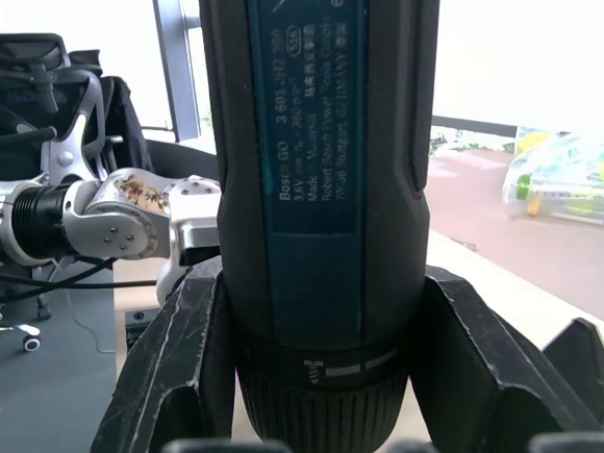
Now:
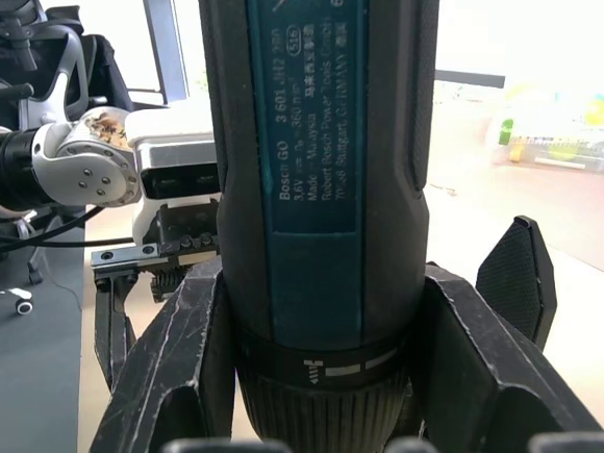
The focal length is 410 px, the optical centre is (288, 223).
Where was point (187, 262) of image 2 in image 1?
hidden
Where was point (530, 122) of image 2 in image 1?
[546, 177]
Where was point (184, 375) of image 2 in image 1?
on the gripper
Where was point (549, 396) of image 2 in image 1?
on the gripper
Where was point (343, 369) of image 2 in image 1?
on the gripper
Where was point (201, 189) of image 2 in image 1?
hidden
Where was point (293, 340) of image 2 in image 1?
on the gripper
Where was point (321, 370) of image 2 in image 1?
on the gripper
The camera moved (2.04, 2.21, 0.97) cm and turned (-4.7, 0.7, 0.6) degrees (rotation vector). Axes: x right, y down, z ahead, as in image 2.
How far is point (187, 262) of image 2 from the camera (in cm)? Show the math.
Same point in image 1: hidden, so can't triangulate
Depth by eye ≈ 18.3 cm
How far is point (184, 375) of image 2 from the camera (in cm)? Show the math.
Same point in image 1: it moves with the camera, so can't triangulate
Depth by eye ≈ 5.7 cm
